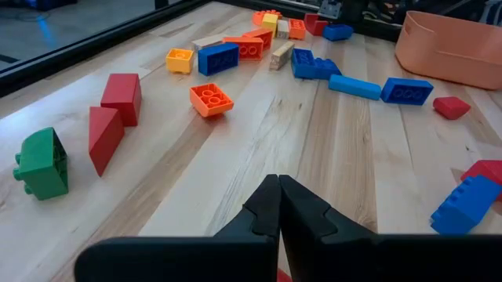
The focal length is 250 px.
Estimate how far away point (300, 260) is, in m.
0.07
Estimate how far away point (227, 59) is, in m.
0.37
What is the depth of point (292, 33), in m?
0.49
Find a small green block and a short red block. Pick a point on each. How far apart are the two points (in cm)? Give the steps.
Small green block: pixel (41, 159), depth ≈ 17.8 cm
Short red block: pixel (450, 106), depth ≈ 34.4 cm
Offset across the image ≈ 42.5 cm
Depth offset = 34.4 - 17.8 = 16.6 cm
Total distance = sqrt(offset across the image^2 + depth offset^2) = sqrt(42.5^2 + 16.6^2) = 45.6 cm
